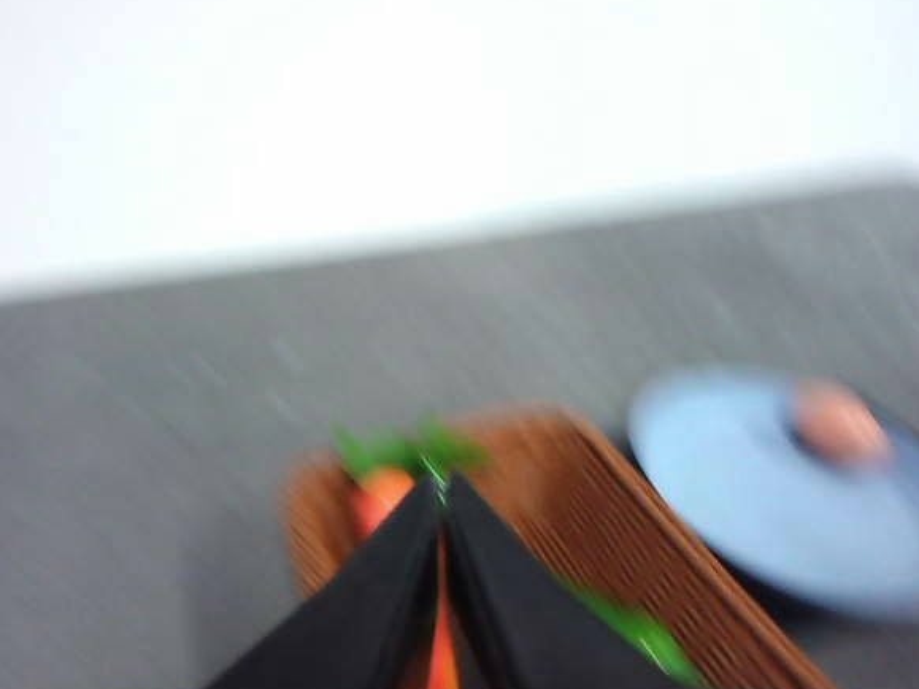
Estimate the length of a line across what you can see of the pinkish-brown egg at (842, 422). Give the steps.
Real size ≈ 4.9 cm
Edge pixels: (807, 447), (866, 406)
Apparent size = √((866 − 807)² + (447 − 406)²) = 72 px
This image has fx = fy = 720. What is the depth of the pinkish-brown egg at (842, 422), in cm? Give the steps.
Depth = focal length × real size ÷ apparent size = 720 × 4.9 ÷ 72 = 49.0 cm
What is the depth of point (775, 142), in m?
1.013
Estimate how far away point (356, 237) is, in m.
0.833
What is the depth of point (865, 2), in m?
0.956
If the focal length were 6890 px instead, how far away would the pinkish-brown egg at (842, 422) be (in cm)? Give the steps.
Depth = focal length × real size ÷ apparent size = 6890 × 4.9 ÷ 72 = 468.9 cm
